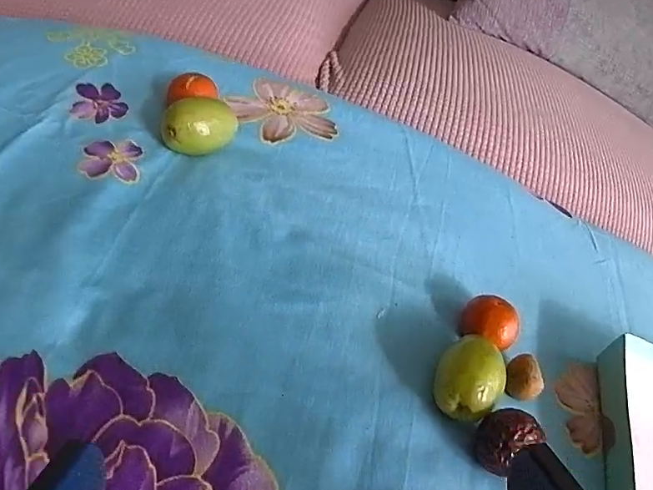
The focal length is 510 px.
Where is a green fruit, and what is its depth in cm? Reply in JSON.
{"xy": [467, 384], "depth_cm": 24.0}
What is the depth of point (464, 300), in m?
0.312
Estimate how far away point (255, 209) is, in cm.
30.4
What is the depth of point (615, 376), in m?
0.281
